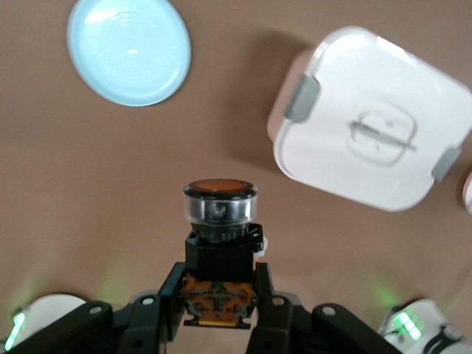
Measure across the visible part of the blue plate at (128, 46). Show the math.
Real size ≈ 19.1 cm
Opposite edges: (69, 53), (190, 53)
Size in pixels = 190 - 69 = 121 px
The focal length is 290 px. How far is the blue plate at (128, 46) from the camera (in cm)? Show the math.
Depth = focal length · real size / size in pixels = 290 · 19.1 / 121 = 45.8 cm
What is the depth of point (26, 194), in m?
0.549
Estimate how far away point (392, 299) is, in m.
0.903
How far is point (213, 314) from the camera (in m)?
0.135
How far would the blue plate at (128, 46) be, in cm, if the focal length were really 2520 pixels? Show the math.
Depth = focal length · real size / size in pixels = 2520 · 19.1 / 121 = 397.8 cm
